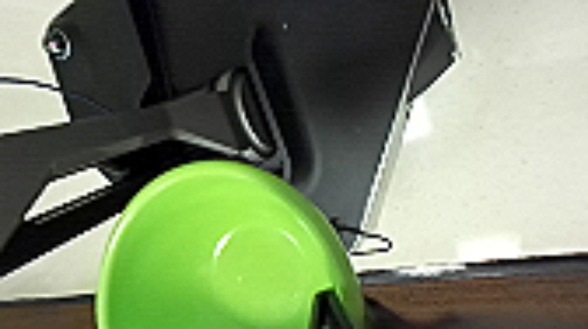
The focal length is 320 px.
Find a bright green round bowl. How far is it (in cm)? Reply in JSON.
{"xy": [225, 250], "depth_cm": 18.3}
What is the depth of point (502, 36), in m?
0.60
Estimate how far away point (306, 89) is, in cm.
41.3
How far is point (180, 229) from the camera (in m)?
0.17
